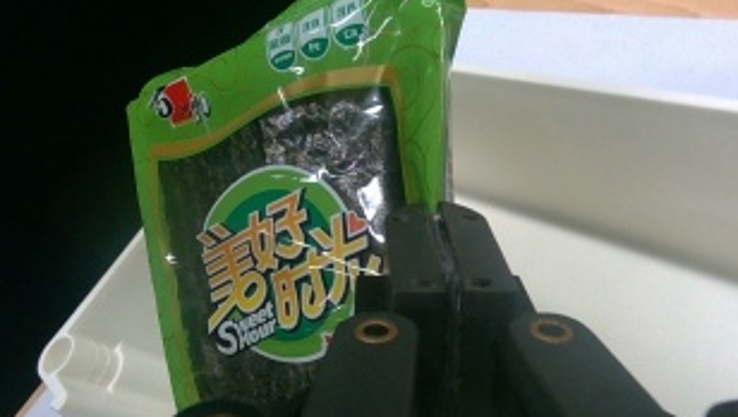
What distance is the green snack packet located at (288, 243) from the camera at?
Maybe 129 mm.
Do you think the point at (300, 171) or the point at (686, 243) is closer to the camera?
Going with the point at (300, 171).
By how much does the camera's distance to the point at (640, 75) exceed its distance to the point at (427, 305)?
The point at (640, 75) sits 183 mm further back.
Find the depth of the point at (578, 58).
Around 288 mm.
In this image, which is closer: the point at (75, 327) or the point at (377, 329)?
That's the point at (377, 329).
